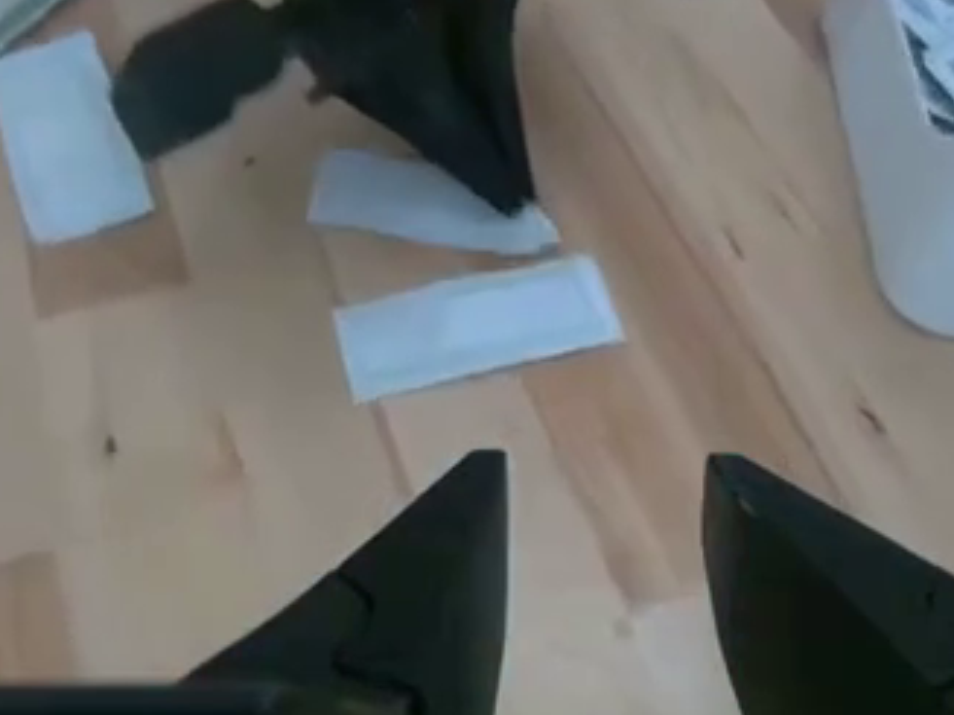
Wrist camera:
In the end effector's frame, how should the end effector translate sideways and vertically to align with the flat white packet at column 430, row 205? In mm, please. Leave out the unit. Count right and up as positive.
[-45, -22]

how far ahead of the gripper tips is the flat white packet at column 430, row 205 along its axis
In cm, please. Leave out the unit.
23.1

